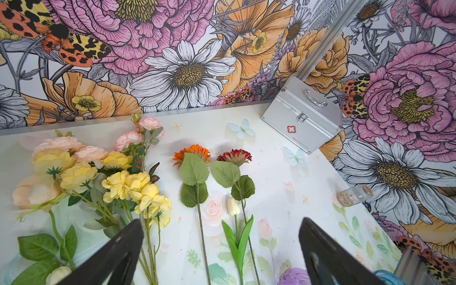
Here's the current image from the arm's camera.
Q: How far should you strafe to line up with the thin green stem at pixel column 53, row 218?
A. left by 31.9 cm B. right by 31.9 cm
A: A
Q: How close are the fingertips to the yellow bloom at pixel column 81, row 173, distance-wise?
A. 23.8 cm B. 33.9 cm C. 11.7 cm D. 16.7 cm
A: B
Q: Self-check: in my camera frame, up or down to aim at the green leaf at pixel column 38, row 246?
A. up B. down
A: B
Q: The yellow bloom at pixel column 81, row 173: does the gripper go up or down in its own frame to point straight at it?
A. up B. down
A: B
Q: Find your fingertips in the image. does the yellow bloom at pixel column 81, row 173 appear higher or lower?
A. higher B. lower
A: A
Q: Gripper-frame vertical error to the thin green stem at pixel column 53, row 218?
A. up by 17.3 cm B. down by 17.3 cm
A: B
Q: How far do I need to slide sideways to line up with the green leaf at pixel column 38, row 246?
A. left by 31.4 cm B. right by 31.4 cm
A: A
